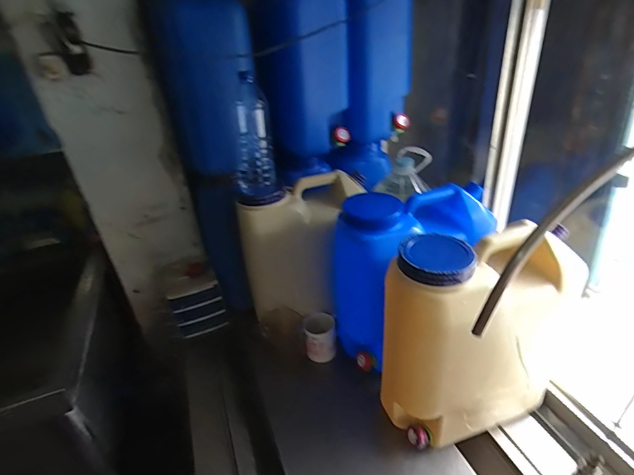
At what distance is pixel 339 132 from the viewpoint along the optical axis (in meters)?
1.052

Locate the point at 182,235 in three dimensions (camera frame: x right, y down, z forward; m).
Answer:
(-0.401, -0.005, 1.147)

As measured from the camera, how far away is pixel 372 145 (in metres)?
1.104

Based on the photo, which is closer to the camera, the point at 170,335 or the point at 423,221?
the point at 423,221

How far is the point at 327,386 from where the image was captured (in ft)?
3.093

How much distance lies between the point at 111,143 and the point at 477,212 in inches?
35.10

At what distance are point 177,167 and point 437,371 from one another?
0.817 meters

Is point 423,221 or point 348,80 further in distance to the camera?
point 348,80

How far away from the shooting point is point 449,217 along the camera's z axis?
32.33 inches

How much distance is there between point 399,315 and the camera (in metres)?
0.661

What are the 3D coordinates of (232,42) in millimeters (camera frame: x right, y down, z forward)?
(-188, -438, 864)

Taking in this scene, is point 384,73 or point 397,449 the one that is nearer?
point 397,449

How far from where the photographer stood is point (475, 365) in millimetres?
626

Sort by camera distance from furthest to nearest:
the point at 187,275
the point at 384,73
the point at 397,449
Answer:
the point at 187,275 > the point at 384,73 > the point at 397,449

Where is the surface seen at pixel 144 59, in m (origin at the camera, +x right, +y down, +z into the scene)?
(-0.370, -0.383, 0.829)

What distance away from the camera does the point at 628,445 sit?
24.07 inches

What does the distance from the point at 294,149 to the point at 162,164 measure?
35.7cm

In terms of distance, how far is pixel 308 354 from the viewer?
3.164 ft

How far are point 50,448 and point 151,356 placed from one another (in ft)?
1.549

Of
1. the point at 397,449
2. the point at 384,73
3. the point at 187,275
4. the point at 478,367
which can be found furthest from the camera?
the point at 187,275

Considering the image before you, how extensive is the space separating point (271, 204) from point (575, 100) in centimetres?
86.5

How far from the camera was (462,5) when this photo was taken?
4.343ft

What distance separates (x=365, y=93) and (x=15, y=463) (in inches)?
42.32
